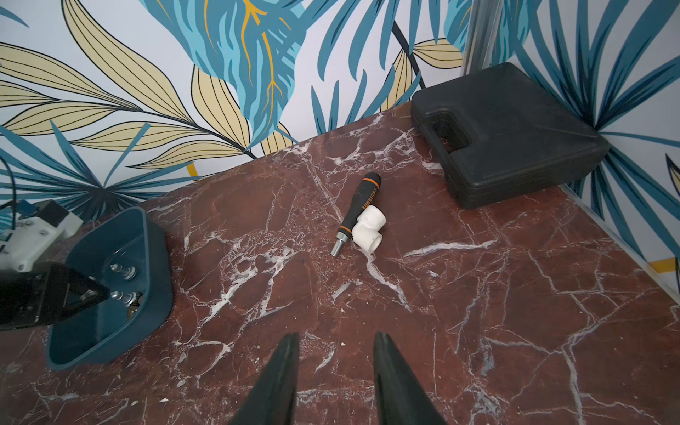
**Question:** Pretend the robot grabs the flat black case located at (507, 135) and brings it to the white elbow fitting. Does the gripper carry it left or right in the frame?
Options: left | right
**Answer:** left

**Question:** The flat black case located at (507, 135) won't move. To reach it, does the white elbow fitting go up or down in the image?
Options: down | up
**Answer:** up

